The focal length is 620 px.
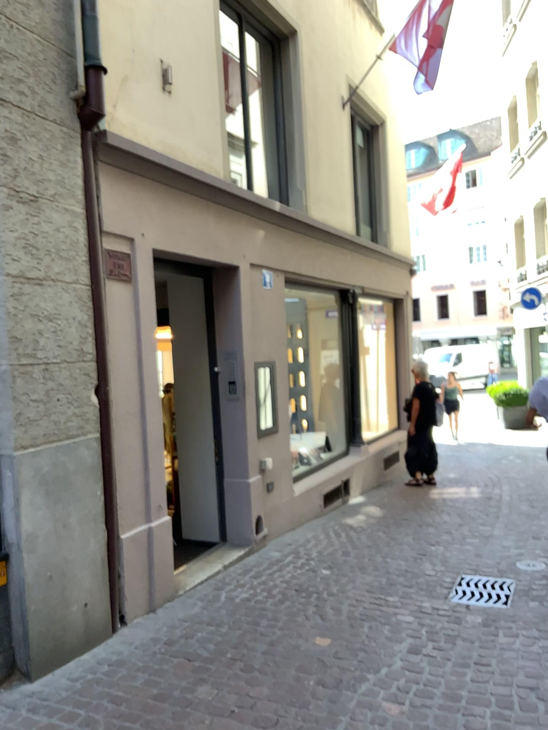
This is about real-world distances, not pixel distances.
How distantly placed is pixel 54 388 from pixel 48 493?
528mm

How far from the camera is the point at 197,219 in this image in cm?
448

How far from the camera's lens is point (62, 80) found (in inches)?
130

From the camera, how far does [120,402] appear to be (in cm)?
364

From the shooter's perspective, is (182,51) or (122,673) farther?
(182,51)

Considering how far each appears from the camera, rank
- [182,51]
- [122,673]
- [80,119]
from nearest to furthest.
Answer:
[122,673] < [80,119] < [182,51]

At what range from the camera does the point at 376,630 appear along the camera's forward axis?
3.49 metres

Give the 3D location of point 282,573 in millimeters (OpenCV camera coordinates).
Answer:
(55, 1546, 4523)

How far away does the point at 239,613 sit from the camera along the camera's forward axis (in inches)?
148

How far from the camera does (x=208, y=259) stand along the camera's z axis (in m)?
4.62

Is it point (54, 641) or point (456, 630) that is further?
point (456, 630)

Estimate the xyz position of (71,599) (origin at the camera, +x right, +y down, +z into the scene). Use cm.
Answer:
(-106, 123, 320)

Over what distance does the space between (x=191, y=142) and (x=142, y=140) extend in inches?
23.3

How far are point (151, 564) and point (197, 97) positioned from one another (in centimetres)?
334

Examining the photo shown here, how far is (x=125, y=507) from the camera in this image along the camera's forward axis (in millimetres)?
3678

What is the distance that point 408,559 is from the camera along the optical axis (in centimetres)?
484

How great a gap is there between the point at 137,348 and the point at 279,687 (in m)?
2.04

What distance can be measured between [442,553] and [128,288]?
10.7 feet

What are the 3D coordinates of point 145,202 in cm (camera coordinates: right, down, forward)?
(-83, -103, 395)

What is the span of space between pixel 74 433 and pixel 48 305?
687 millimetres

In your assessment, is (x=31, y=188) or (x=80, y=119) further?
(x=80, y=119)

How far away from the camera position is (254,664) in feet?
10.1

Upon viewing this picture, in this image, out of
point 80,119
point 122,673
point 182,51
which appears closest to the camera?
point 122,673
